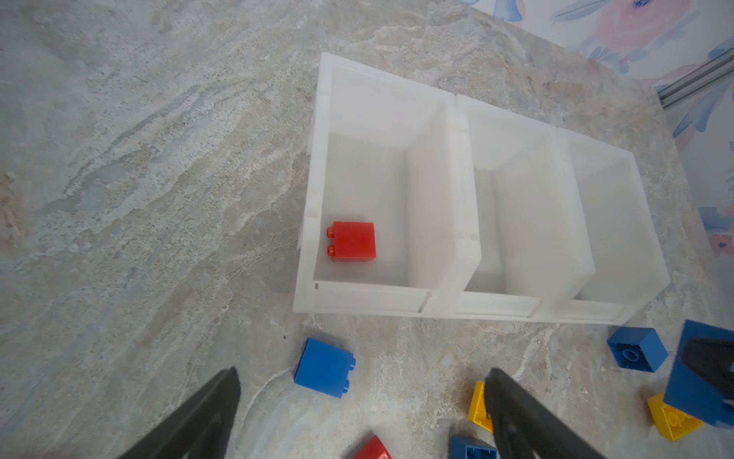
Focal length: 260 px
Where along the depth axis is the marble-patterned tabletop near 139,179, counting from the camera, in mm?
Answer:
206 mm.
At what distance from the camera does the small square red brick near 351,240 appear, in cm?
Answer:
22.7 cm.
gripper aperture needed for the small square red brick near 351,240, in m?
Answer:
0.039 m.
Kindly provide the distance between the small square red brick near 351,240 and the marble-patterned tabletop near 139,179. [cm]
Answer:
17.7 cm.
